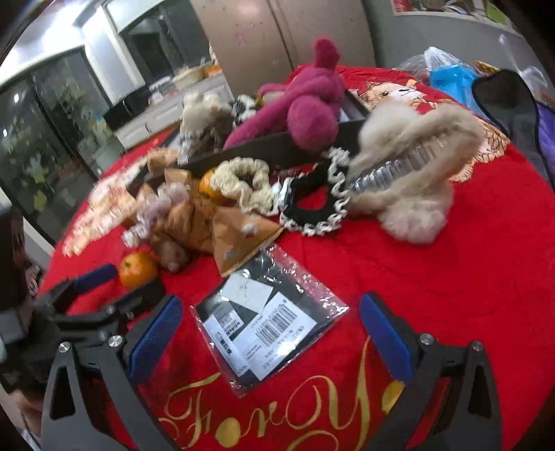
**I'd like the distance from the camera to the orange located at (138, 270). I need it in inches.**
6.0

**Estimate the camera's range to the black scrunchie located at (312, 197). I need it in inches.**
6.7

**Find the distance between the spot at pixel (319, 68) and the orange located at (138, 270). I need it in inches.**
10.9

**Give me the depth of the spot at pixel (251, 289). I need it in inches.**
5.1

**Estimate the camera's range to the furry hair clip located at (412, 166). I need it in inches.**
4.2

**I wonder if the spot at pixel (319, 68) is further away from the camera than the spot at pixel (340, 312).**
Yes

